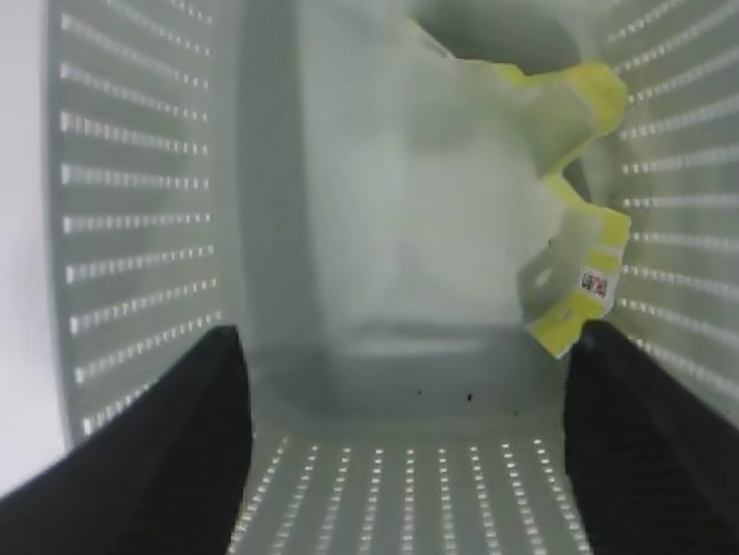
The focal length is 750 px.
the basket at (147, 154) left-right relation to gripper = Left.
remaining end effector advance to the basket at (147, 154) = 10.0 cm.
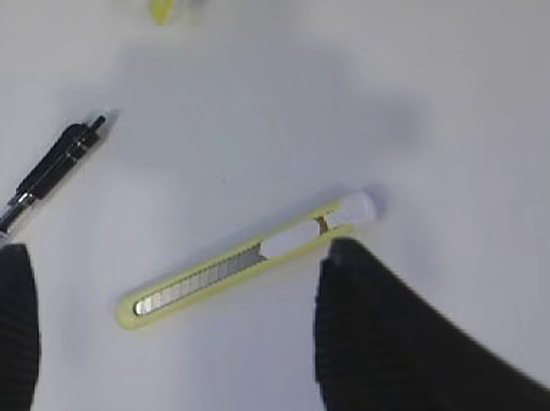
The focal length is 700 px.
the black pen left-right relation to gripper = Left.
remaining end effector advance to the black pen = 19.8 cm.
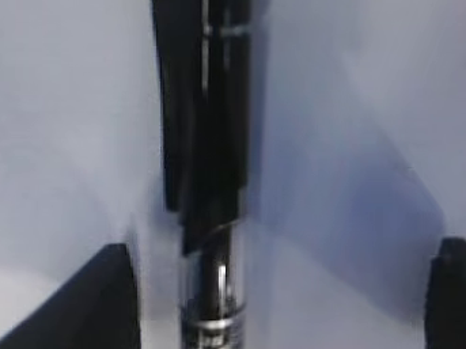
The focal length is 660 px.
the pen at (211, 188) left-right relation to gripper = Left.
